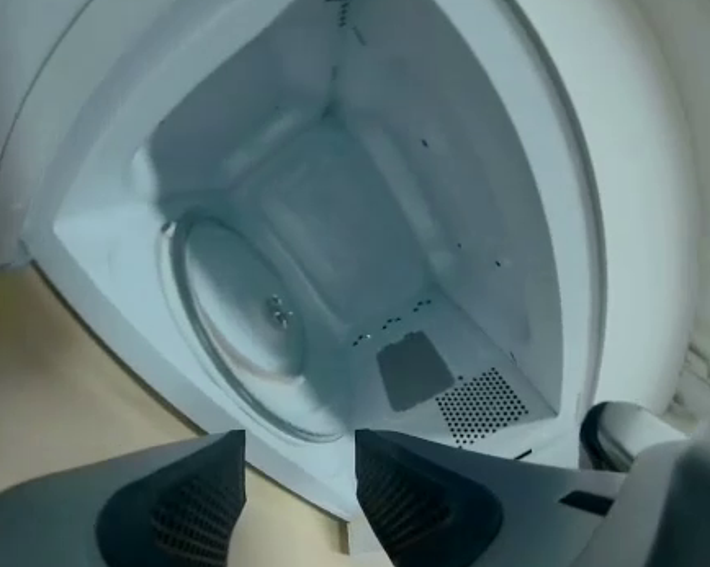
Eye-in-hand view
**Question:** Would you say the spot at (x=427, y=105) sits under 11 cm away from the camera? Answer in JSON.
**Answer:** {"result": false}

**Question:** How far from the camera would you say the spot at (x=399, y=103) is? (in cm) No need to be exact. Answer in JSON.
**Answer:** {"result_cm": 19}

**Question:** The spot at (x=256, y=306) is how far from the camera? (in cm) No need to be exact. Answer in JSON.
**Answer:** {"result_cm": 22}

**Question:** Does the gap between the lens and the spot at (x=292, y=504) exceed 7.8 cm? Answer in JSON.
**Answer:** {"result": true}

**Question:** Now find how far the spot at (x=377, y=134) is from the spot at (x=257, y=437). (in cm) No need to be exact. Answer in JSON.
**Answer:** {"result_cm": 29}

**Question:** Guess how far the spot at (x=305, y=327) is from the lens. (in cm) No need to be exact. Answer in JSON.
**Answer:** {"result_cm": 29}

